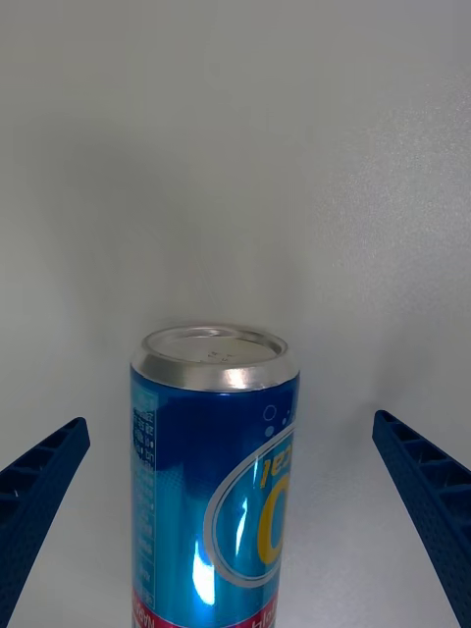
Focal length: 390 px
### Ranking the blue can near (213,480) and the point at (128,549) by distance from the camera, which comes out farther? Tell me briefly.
Probably the point at (128,549).

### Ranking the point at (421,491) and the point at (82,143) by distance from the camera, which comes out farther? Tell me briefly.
Probably the point at (82,143).

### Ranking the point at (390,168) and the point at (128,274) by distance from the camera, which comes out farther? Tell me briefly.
Probably the point at (128,274).

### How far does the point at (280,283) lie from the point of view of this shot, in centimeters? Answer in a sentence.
I'd estimate 14.1 centimeters.

